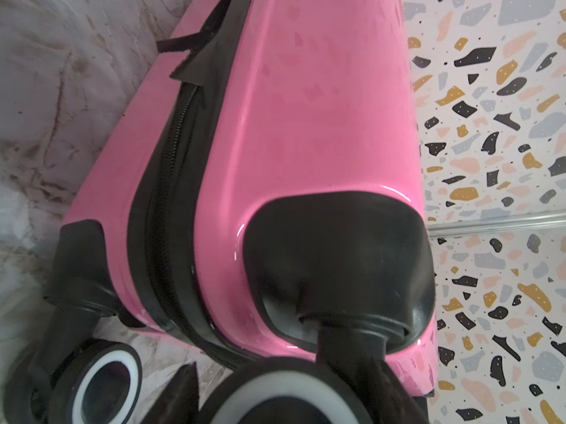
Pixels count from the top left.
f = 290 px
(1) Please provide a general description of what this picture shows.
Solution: The picture shows a close view of a glossy suitcase with black wheel housings and a zip, set between a marbled surface and speckled panels.
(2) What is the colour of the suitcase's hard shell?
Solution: Bright pink
(3) is the spot at pixel (68, 402) closer than 11 cm to the camera
Write 1 for yes and 0 for no.
Solution: 0
(4) For this image, determine the depth of the spot at pixel (161, 236). Use centimeters.
Solution: 11.6
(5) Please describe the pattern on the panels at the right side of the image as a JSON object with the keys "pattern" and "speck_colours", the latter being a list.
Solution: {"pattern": "terrazzo", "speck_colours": ["black", "grey", "mustard yellow", "pale pink"]}
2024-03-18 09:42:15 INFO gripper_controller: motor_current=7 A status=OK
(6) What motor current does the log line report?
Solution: 7 A
(7) Find the distance between the spot at pixel (487, 53) and the spot at pixel (161, 236). Use centimeters.
Solution: 57.0
(8) Is the separation between the spot at pixel (461, 303) and the camera under 150 cm? Write 1 for yes and 0 for no.
Solution: 1
